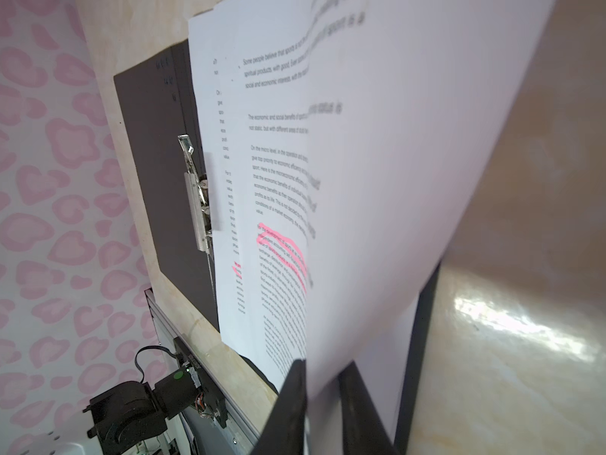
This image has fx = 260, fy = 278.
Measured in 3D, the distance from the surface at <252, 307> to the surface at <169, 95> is 219 millimetres.
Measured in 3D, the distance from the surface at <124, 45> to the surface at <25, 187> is 388 millimetres.
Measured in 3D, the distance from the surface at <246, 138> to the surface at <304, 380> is 158 millimetres.
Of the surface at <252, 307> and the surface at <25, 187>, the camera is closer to the surface at <252, 307>.
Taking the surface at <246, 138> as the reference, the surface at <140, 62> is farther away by 124 millimetres.
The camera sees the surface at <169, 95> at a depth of 273 millimetres.
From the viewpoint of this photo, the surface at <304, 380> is 81 millimetres away.
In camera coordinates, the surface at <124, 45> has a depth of 338 millimetres.
